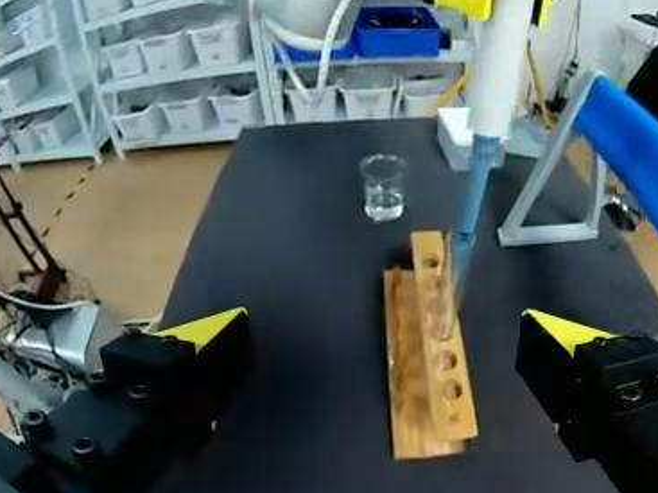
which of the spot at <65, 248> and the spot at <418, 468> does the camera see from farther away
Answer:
The spot at <65, 248>.
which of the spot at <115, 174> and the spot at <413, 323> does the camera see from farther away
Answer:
The spot at <115, 174>.
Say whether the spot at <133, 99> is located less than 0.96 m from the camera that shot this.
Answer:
No.
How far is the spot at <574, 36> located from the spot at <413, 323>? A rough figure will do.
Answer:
Around 2.6 m.
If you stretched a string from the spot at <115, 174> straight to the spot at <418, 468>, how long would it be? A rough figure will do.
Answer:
Around 2.5 m.
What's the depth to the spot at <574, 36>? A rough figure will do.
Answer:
Around 1.9 m.
